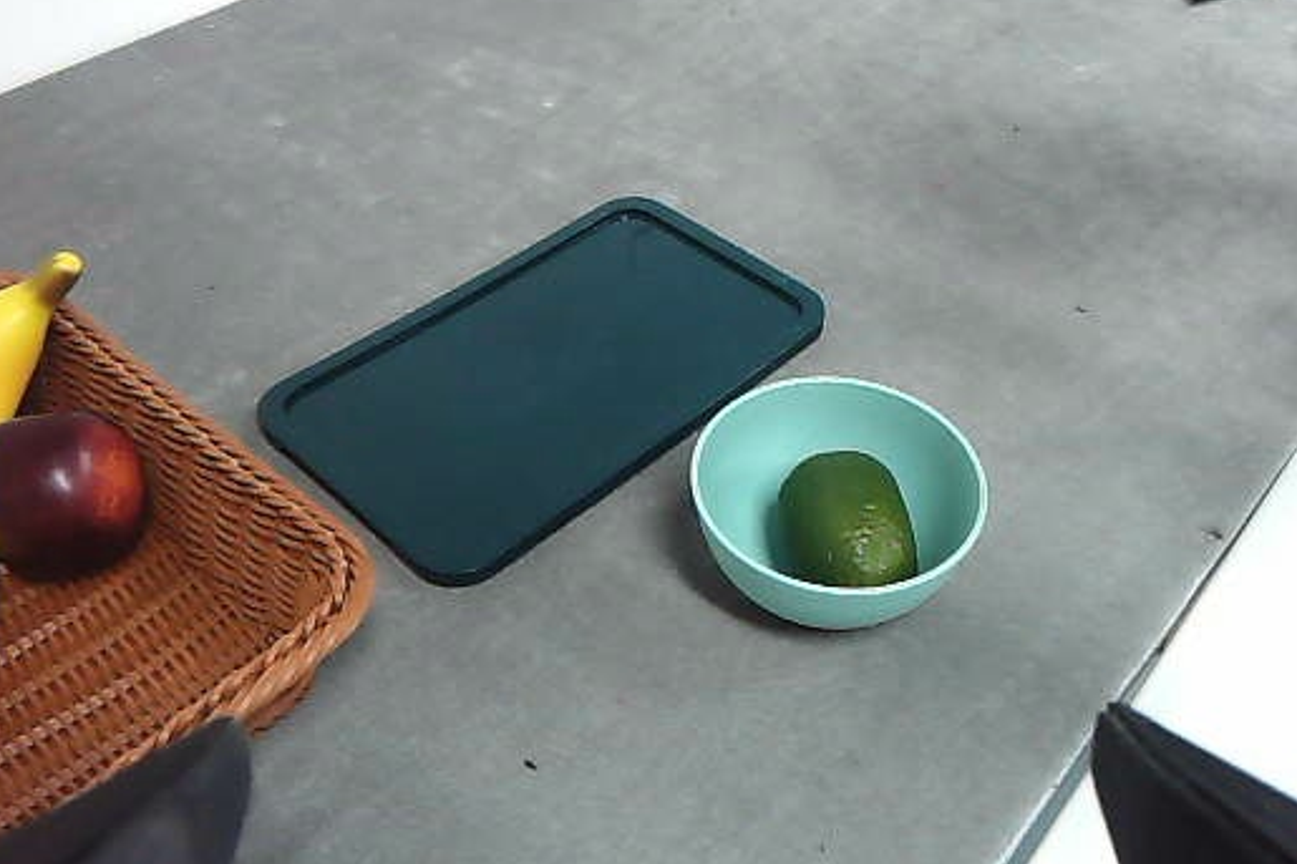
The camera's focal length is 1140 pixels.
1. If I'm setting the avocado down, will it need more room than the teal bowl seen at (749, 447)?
No.
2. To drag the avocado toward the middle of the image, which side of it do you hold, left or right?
Left.
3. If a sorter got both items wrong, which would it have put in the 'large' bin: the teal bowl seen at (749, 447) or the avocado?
The avocado.
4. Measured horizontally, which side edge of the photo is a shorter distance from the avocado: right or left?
Right.
